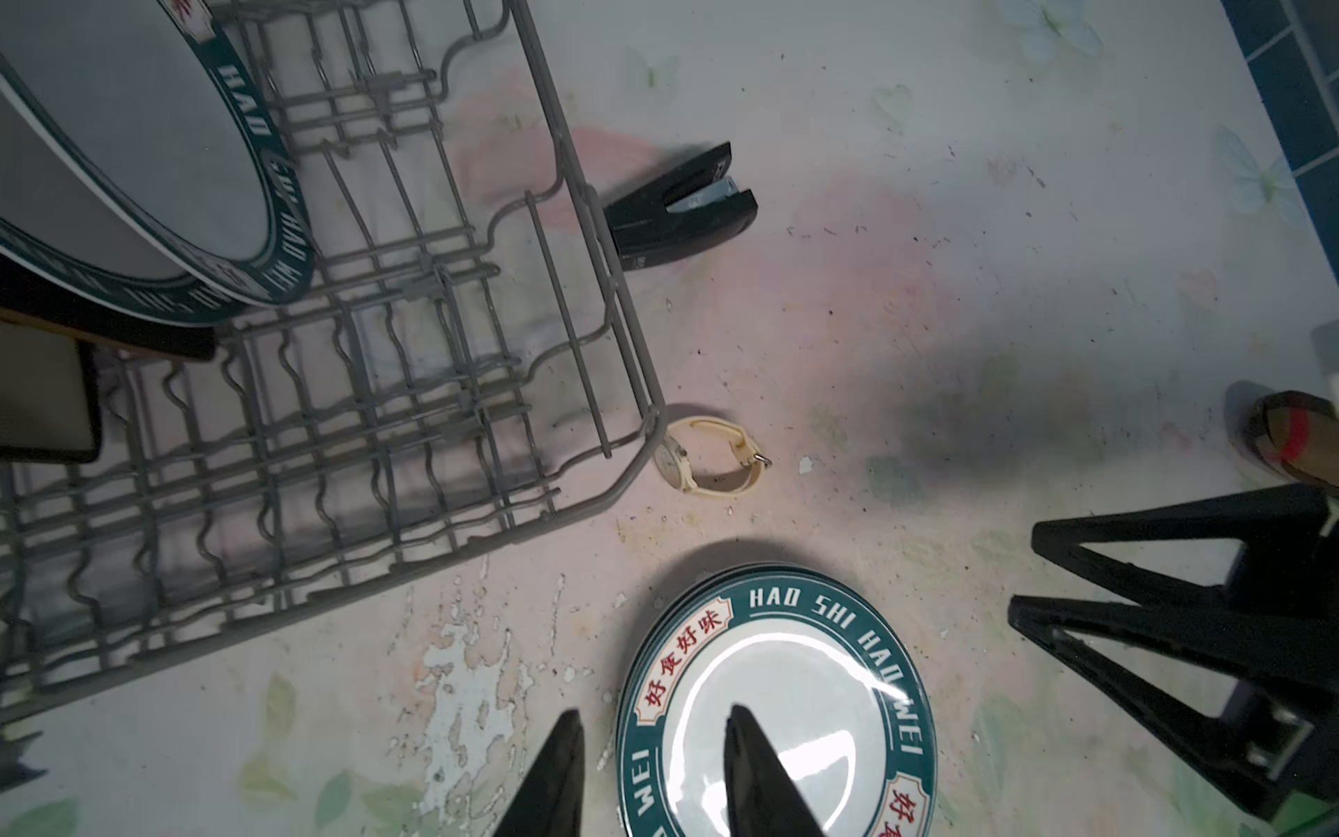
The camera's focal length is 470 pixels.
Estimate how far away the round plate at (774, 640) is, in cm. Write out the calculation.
True size ≈ 17.8 cm
Edges: (621, 700), (926, 700)
Size in pixels = 926 - 621 = 305 px
Distance = focal length * true size / size in pixels = 470 * 17.8 / 305 = 27.4 cm
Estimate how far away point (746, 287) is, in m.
0.316
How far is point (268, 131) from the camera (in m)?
0.266
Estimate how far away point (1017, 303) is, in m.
0.353
